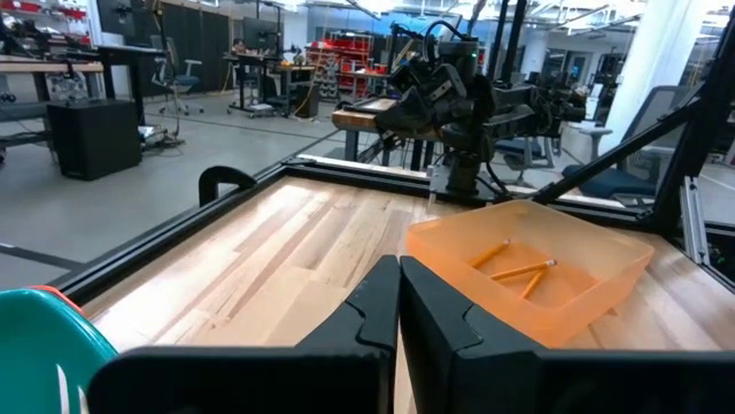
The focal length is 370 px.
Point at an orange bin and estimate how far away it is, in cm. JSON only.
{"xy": [603, 259], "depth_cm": 49.0}
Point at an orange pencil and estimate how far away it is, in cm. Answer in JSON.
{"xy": [480, 259], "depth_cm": 51.3}
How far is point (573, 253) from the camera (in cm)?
52.6
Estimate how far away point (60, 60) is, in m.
3.321
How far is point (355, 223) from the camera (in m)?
0.603
